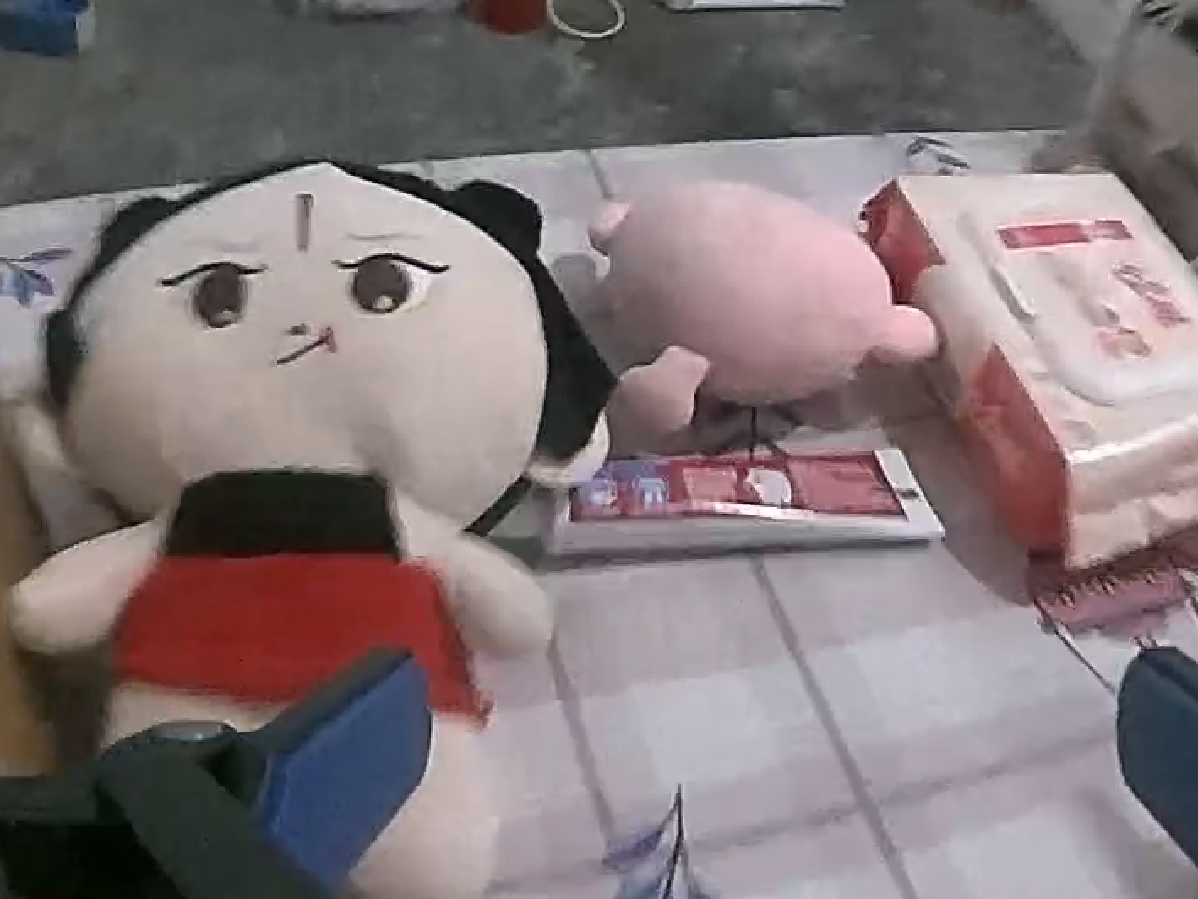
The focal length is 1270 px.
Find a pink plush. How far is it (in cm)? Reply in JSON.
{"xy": [759, 305], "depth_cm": 41.8}
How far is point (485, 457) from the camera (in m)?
0.329
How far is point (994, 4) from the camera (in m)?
1.903
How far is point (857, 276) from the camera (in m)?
0.446
